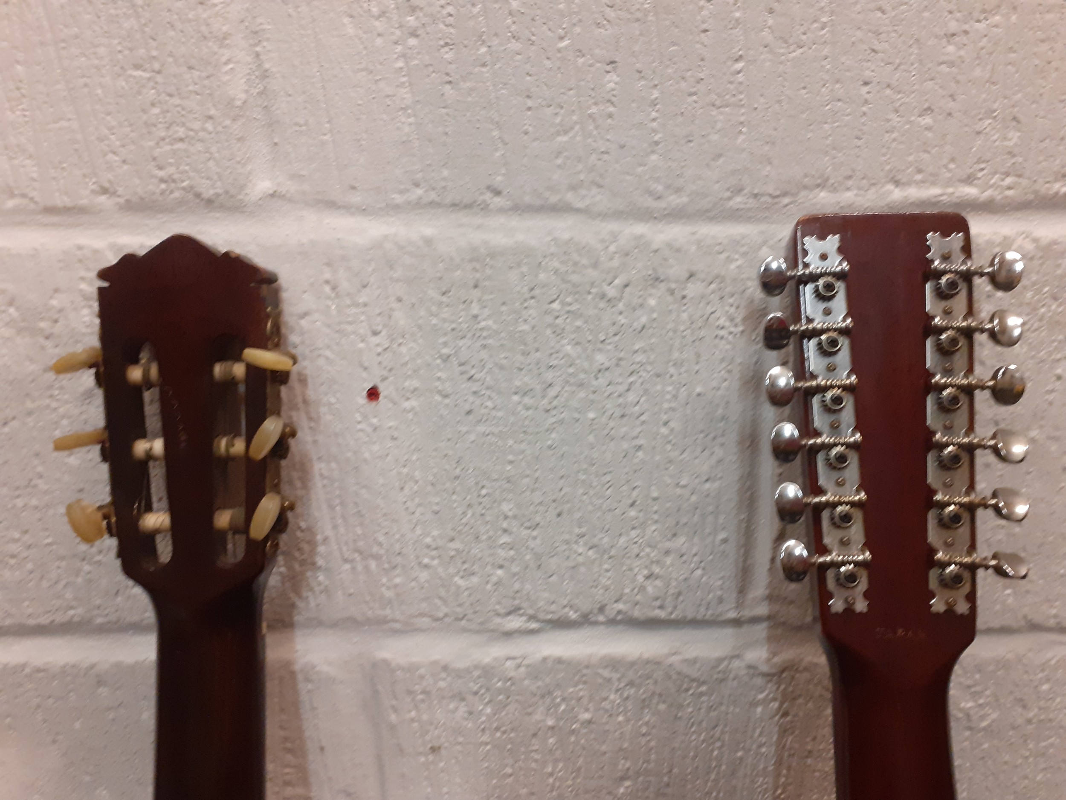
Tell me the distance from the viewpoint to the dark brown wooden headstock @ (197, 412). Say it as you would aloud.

Fourteen inches.

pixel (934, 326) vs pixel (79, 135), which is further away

Pixel (79, 135).

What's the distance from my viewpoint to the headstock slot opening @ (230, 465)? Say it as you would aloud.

Fifteen inches.

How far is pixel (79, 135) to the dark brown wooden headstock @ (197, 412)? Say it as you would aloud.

Seven inches.

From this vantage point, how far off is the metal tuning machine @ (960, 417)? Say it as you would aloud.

Fourteen inches.

